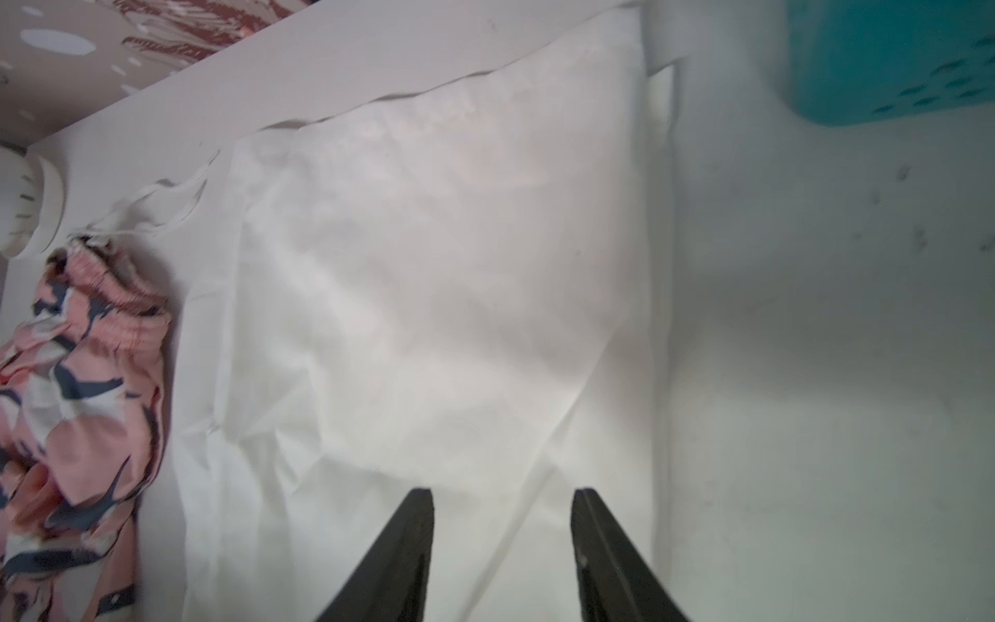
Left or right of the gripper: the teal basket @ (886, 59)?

right

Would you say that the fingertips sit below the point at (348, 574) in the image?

no

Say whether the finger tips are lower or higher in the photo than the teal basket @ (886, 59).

lower

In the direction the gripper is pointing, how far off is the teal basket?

approximately 7.1 cm

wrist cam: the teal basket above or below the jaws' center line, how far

up 10.5 cm

